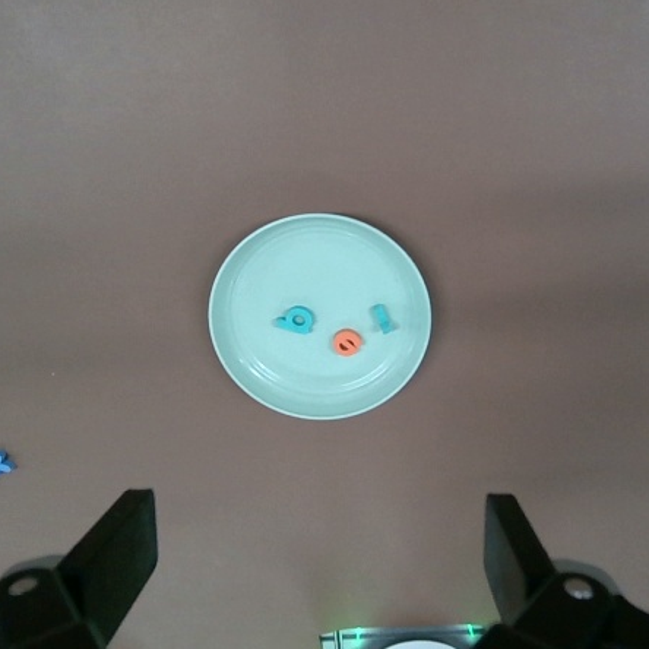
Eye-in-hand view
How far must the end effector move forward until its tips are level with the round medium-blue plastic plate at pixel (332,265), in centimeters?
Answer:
35 centimeters
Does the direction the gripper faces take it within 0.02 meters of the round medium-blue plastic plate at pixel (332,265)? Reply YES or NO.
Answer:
NO
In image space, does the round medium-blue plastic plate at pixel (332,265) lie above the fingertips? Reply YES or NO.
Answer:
YES
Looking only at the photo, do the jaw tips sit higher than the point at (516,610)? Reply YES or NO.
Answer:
YES
